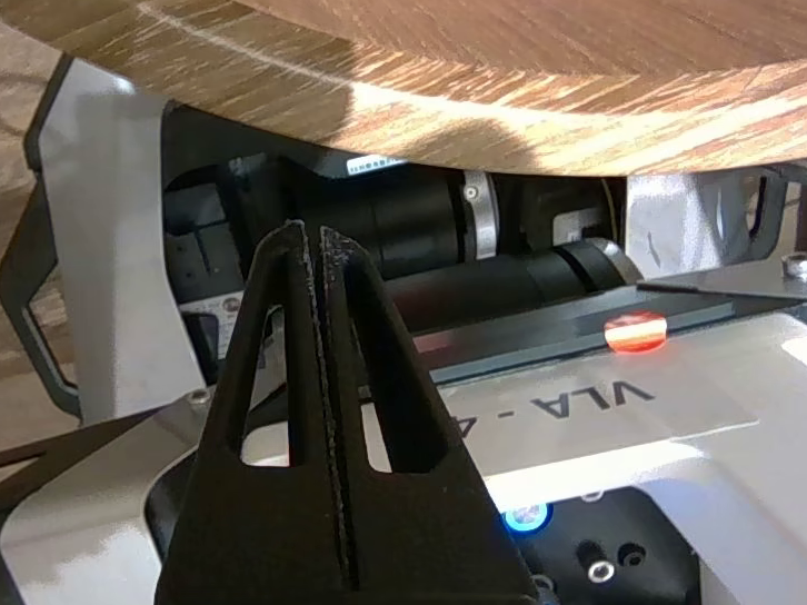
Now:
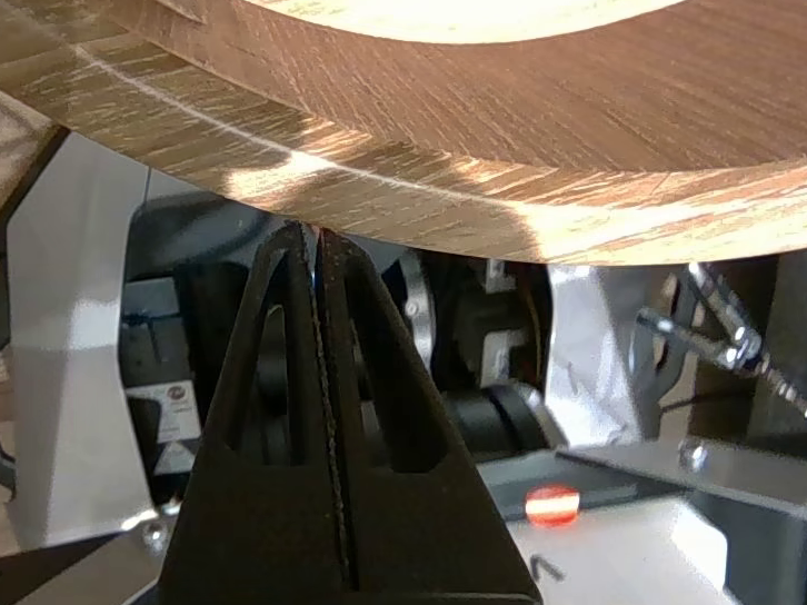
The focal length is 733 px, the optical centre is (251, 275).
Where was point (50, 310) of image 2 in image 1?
[93, 232]
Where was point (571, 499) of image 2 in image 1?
[658, 324]
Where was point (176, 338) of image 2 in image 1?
[225, 247]
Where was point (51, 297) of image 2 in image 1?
[92, 219]
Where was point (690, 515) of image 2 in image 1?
[801, 327]
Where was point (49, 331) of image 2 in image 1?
[93, 247]
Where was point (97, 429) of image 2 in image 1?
[153, 345]
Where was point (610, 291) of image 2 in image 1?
hidden
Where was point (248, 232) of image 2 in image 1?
hidden
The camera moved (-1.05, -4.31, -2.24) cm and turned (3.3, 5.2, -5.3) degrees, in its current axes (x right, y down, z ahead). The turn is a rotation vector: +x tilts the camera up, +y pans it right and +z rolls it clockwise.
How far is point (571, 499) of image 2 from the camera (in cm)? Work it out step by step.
In image 1: (658, 324)
Lens distortion: small
Corrected for the turn = (658, 324) rotated by (-3.3, -5.2, 5.3) degrees = (570, 397)
Parallax in y = 397 - 499 = -102 px
Pixels from centre = 397 - 275 = 122 px
Depth = (focal length * move down - pixels from centre * move ahead) / parallax = (733 * (-4.31) - 122 * (-2.24)) / (-102) = (-3159.23 - (-273.28)) / (-102) = -2885.95 / (-102) = 28.3 cm
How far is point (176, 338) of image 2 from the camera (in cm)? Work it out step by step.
In image 1: (225, 247)
Lens distortion: small
Corrected for the turn = (225, 247) rotated by (-3.3, -5.2, 5.3) degrees = (159, 284)
Parallax in y = 284 - 338 = -54 px
Pixels from centre = 284 - 275 = 9 px
Depth = (focal length * move down - pixels from centre * move ahead) / parallax = (733 * (-4.31) - 9 * (-2.24)) / (-54) = (-3159.23 - (-20.16)) / (-54) = -3139.07 / (-54) = 58.1 cm
